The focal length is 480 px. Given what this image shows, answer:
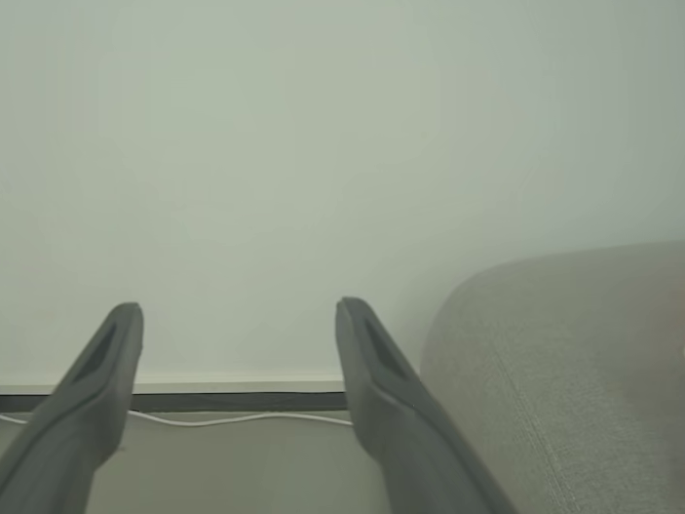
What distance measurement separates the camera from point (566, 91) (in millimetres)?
581

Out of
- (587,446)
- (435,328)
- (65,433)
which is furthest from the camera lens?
(435,328)

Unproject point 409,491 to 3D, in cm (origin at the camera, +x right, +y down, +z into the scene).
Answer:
(1.0, 3.5, 7.4)

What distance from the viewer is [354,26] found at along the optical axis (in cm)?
53.2

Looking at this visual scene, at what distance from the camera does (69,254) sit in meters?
0.65

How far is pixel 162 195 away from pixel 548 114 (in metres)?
0.46

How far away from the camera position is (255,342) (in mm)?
744

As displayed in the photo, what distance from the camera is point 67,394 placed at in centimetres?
7.3

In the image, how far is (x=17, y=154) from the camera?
57.1 cm

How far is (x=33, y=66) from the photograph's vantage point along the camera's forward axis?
20.54 inches

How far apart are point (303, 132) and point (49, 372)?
0.61 metres

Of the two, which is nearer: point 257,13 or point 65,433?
point 65,433

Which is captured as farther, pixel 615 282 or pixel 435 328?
pixel 435 328

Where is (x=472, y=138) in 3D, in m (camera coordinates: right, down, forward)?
(0.143, -0.135, 0.602)

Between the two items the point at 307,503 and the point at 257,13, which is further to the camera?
the point at 307,503

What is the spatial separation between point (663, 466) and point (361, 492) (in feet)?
1.52

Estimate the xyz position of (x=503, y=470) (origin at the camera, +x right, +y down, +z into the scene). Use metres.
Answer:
(0.104, 0.141, 0.344)

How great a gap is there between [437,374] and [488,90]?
12.31 inches

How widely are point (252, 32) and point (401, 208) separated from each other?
0.28m

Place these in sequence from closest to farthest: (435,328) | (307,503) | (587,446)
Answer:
(587,446) < (435,328) < (307,503)

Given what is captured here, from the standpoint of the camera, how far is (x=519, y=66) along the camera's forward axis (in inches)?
22.23

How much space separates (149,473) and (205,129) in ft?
1.70

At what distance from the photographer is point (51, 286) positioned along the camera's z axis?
2.213 ft
